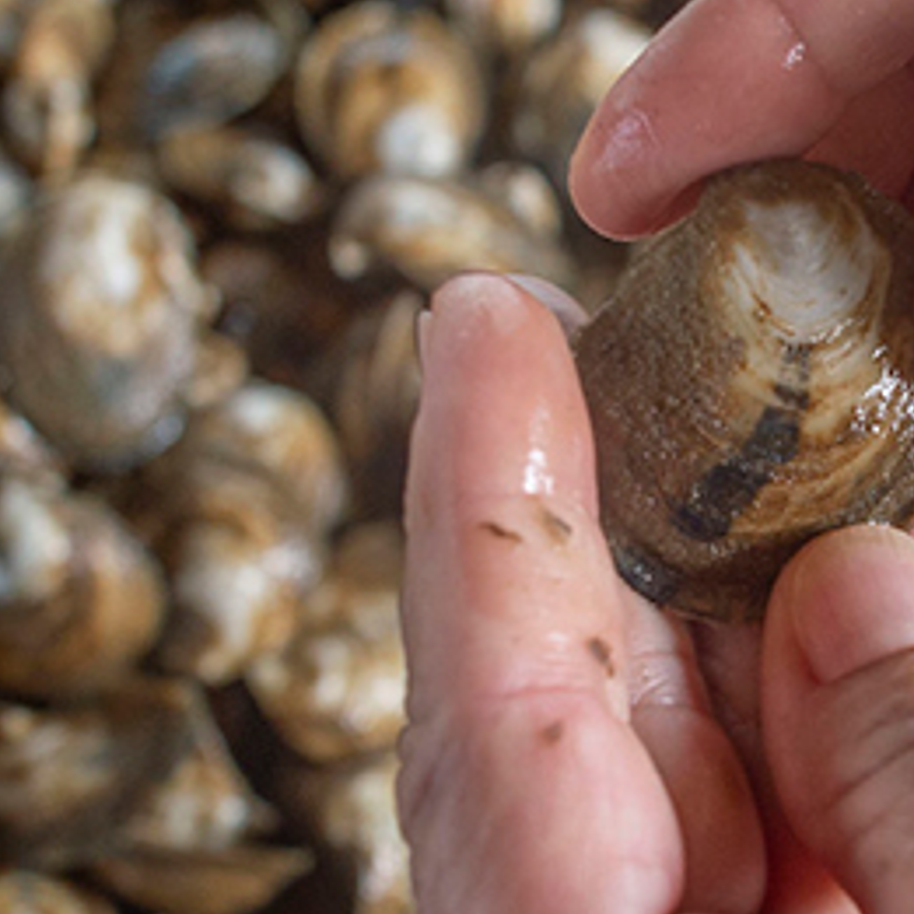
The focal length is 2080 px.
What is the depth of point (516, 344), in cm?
17.3
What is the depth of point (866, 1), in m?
0.19
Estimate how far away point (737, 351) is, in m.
0.18
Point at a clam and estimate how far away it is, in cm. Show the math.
Position in the image: (761, 386)
Opposite edges: (677, 607), (845, 173)
Size in the image = sqrt((845 - 677)^2 + (607 - 173)^2) = 465 px
True size: about 4.2 cm
Distance from the camera = focal length * true size / size in the image = 2080 * 4.2 / 465 = 18.8 cm
